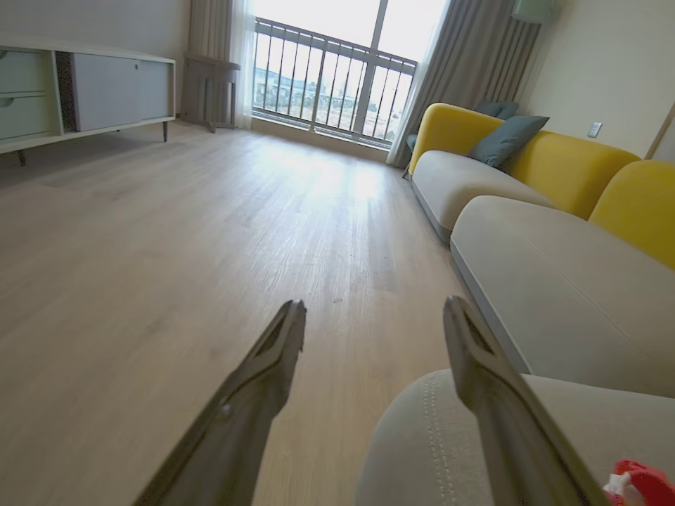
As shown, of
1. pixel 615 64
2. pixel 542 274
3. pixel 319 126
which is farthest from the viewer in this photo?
pixel 319 126

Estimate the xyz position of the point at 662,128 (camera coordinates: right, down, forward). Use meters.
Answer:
(1.502, -0.577, 1.430)

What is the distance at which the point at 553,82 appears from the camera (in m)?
2.387

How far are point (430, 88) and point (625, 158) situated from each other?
2.032 m

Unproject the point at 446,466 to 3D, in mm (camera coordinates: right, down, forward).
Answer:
(98, 192, 301)

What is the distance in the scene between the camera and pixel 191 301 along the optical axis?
3.247 feet

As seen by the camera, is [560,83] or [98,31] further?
[560,83]

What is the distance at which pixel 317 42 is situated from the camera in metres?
3.165

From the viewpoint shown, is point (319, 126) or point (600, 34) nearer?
point (600, 34)

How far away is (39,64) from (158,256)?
36.06 inches

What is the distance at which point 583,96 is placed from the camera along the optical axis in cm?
202.5

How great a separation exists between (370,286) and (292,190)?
101.2cm

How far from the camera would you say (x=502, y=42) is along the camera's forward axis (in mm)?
2801

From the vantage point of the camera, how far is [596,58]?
1.966 meters

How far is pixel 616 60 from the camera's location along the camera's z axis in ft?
5.864

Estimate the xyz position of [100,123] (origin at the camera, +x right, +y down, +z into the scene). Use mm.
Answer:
(-1106, -607, 1703)

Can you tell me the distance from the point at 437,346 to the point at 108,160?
1873 mm

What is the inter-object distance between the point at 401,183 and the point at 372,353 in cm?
204.4

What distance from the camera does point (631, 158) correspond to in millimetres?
1348

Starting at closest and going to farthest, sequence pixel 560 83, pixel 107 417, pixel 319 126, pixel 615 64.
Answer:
pixel 107 417
pixel 615 64
pixel 560 83
pixel 319 126

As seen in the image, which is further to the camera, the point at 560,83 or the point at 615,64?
the point at 560,83

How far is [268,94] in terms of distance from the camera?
11.236ft

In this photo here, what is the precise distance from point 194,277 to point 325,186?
1.315 metres
